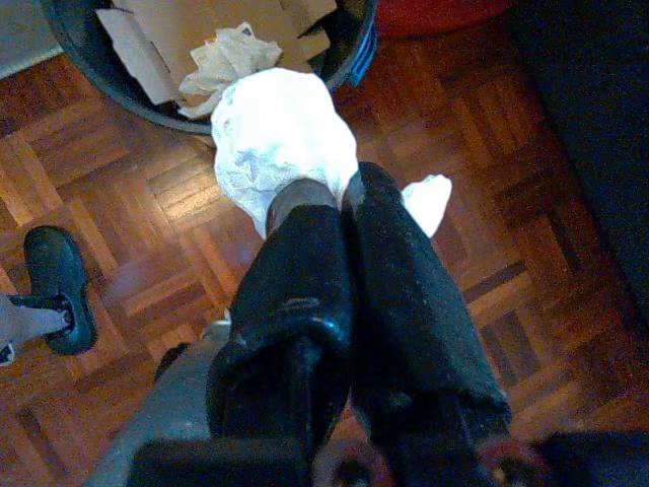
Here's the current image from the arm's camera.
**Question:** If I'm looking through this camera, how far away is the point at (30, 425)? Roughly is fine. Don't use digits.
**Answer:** Sixty-four centimetres.

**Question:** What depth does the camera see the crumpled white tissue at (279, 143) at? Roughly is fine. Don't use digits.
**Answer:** Nine centimetres.

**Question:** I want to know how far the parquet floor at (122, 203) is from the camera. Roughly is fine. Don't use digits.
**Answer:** Sixty-two centimetres.

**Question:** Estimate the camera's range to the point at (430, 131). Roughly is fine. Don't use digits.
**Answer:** Sixty-four centimetres.

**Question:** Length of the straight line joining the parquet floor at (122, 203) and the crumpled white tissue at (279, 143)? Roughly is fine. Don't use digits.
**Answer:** Sixty-one centimetres.

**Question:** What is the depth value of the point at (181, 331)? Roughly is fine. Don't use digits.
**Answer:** Sixty-five centimetres.

